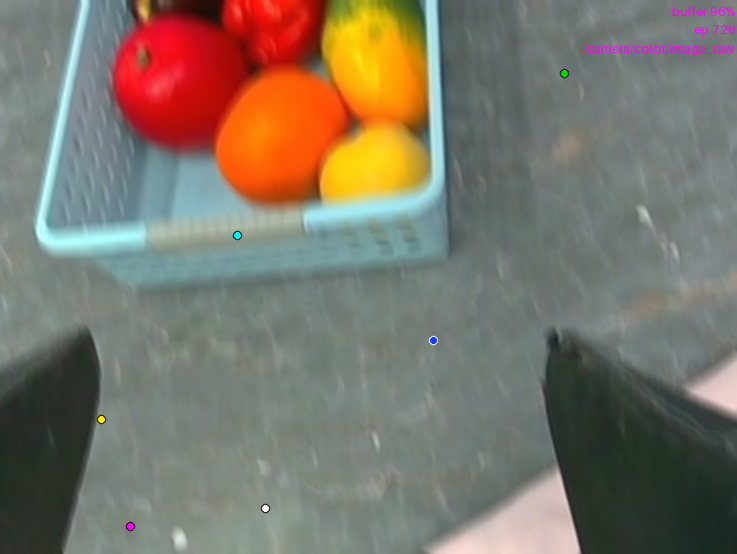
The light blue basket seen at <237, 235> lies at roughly 0.363m from the camera.
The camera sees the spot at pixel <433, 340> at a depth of 0.408m.
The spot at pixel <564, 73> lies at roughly 0.456m from the camera.
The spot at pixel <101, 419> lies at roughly 0.432m from the camera.
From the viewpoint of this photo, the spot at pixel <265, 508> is 0.392m away.
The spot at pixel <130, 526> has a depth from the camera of 0.404m.
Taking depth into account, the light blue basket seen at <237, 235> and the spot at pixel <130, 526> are 0.166m apart.
